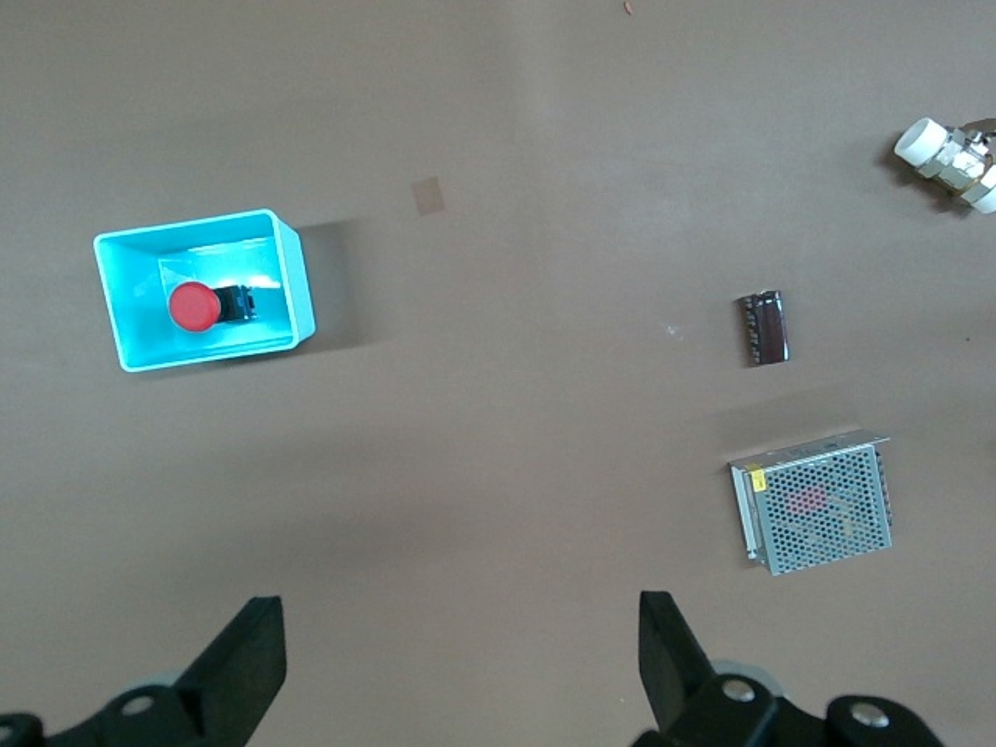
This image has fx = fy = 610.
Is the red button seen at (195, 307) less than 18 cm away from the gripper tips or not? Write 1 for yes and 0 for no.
0

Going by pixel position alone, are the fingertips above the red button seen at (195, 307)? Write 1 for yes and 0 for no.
0

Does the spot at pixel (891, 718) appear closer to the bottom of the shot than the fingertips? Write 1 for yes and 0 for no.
1

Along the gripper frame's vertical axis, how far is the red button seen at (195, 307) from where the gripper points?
up by 9.2 cm

